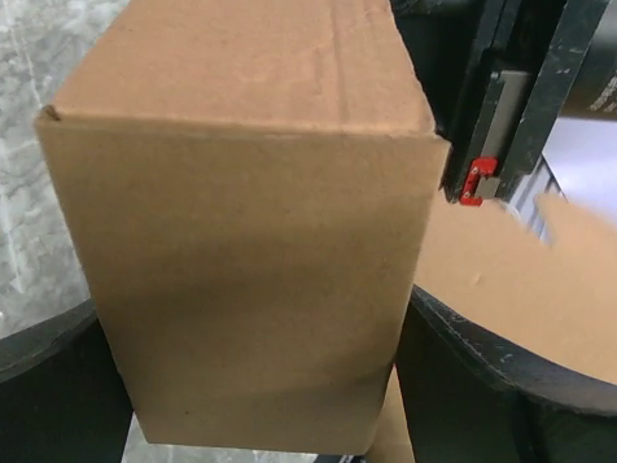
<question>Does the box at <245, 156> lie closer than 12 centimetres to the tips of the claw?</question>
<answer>Yes.</answer>
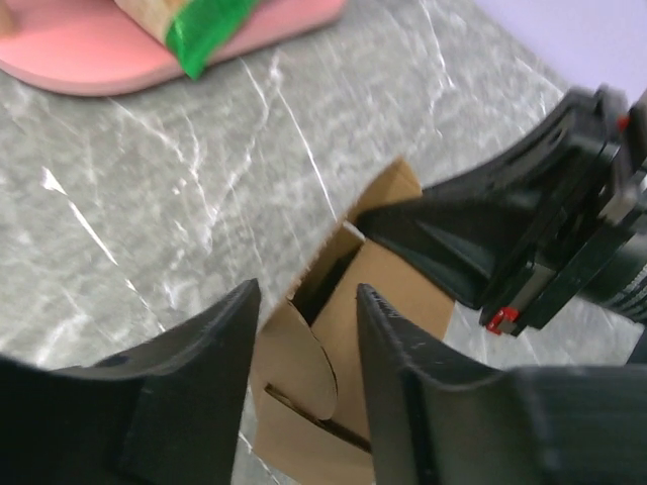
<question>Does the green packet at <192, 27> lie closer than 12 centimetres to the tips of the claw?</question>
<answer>No.</answer>
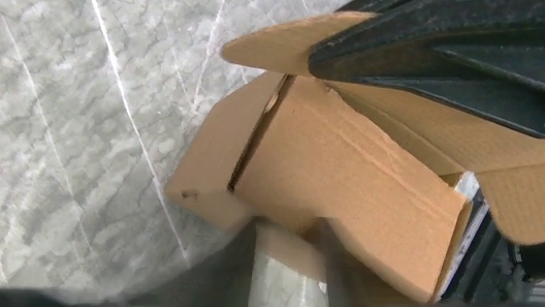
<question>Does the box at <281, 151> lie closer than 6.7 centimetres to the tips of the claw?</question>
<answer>Yes.</answer>
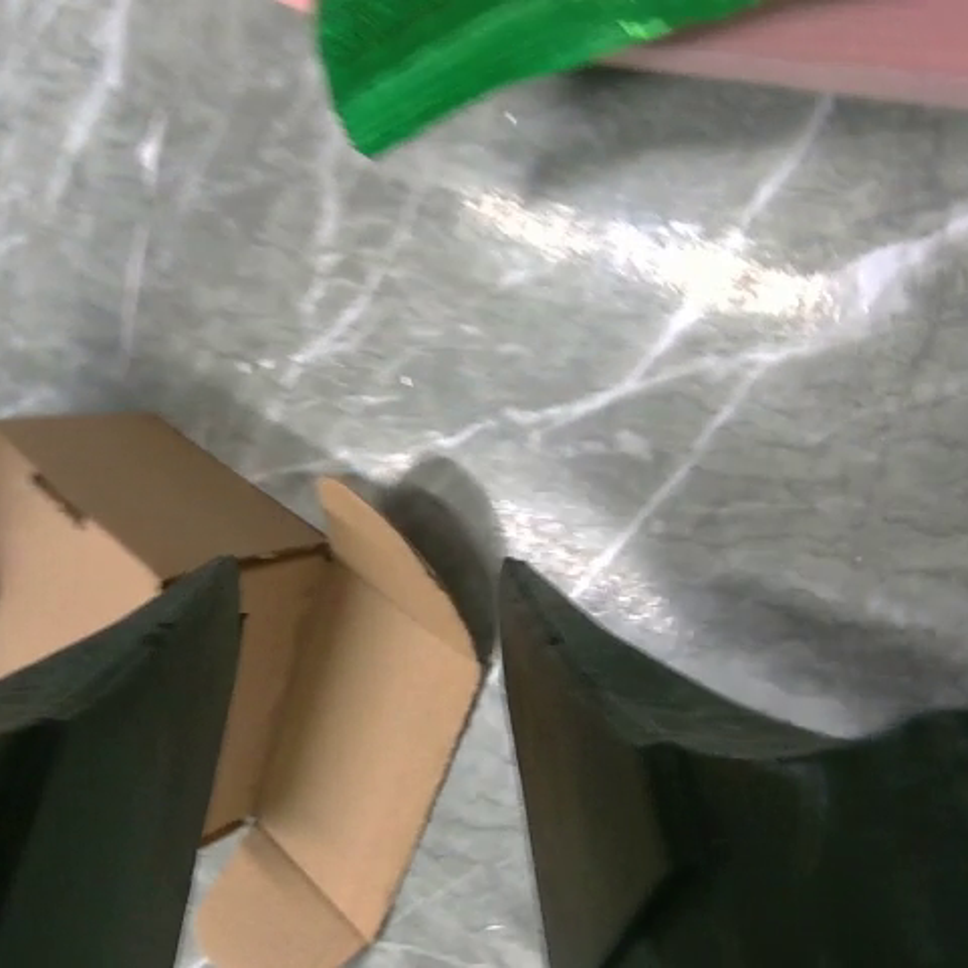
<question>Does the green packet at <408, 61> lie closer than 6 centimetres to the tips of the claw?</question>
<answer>No.</answer>
